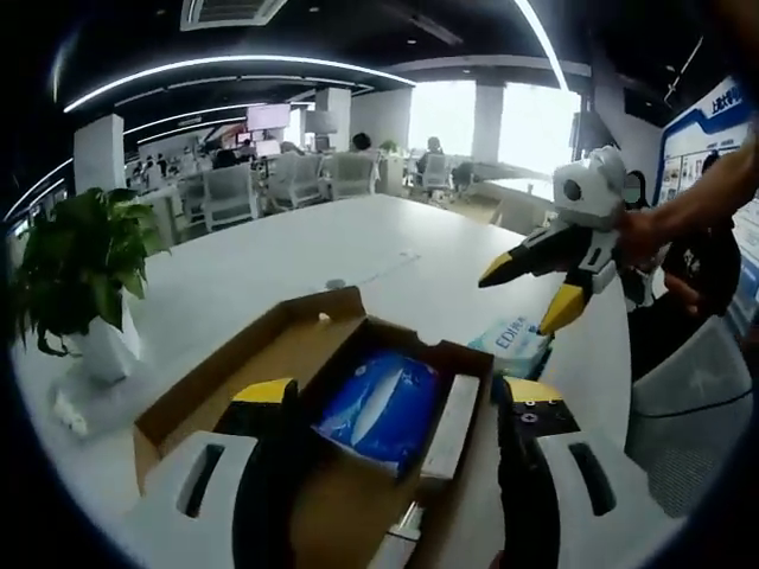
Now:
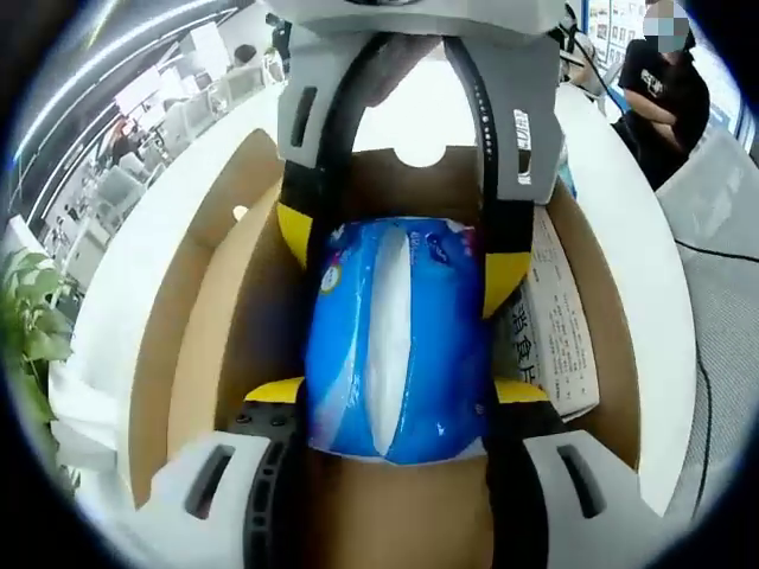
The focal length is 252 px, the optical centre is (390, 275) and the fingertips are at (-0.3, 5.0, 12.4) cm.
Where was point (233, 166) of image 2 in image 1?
[332, 296]
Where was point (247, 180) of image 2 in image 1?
[337, 308]
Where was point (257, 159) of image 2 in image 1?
[352, 302]
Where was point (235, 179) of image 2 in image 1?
[330, 302]
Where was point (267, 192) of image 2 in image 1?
[347, 322]
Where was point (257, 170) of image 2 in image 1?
[348, 307]
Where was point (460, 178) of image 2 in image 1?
[445, 356]
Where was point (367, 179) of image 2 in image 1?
[399, 339]
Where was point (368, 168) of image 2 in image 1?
[402, 335]
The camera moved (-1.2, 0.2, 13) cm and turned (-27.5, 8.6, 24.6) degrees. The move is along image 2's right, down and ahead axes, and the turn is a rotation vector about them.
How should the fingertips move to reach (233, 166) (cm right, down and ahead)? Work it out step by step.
In image 1: (332, 296)
Lens distortion: too large to triangulate
Depth by eye: about 14.1 cm
Right of the camera: about -11.2 cm
Down from the camera: about -7.7 cm
Offset = (right, down, depth) - fingertips = (-11.2, -7.7, 14.1) - (-0.3, 5.0, 12.4) = (-10.9, -12.7, 1.7) cm
If I closed now, would that point be between the fingertips? no
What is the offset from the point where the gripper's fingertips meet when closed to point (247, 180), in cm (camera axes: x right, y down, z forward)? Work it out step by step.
In image 1: (337, 308)
Lens distortion: too large to triangulate
Depth by eye: about 15.0 cm
Right of the camera: about -10.2 cm
Down from the camera: about -6.7 cm
Offset = (right, down, depth) - fingertips = (-10.2, -6.7, 15.0) - (-0.3, 5.0, 12.4) = (-9.9, -11.7, 2.6) cm
If I closed now, would that point be between the fingertips? no
